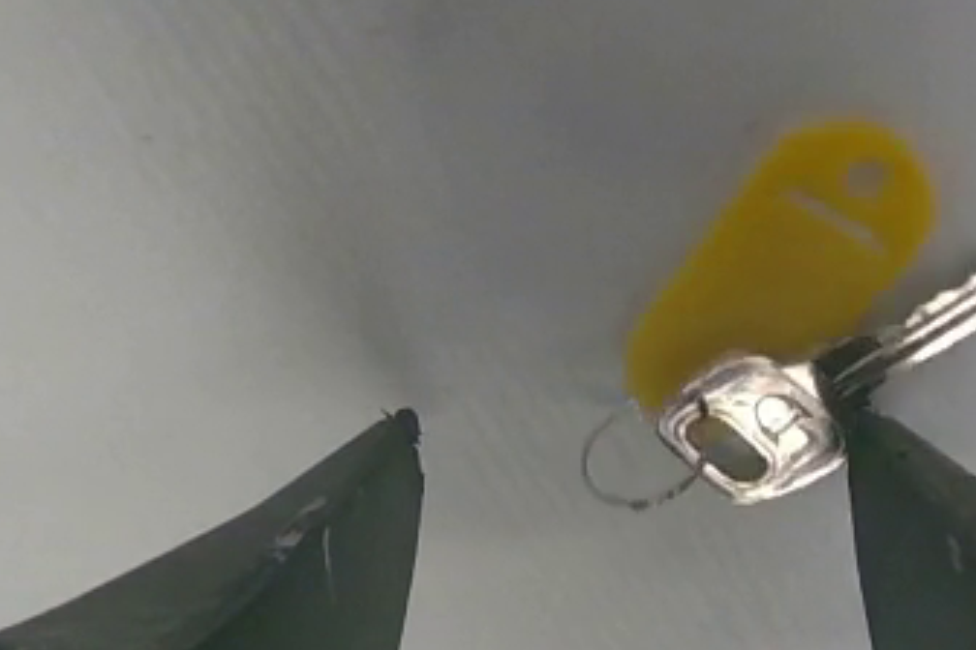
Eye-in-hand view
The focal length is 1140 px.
Measured left/right from the fingertips, the yellow tag at pixel (x=829, y=219) sits twenty-four millimetres to the right.
Moving straight along its axis, the tool tip reaches the level of the yellow tag at pixel (x=829, y=219) after fifteen millimetres.
